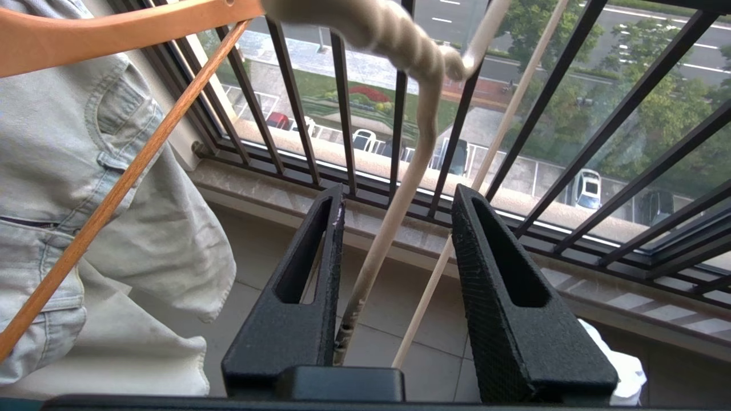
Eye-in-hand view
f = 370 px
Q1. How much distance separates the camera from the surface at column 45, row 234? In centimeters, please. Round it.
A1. 38 cm

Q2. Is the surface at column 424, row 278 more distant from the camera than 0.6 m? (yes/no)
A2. yes

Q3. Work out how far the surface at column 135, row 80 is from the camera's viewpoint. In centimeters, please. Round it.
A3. 43 cm

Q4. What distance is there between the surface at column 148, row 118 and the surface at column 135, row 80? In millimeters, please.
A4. 44 mm

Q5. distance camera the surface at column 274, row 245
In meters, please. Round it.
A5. 1.21 m

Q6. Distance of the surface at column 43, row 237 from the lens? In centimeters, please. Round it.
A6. 38 cm

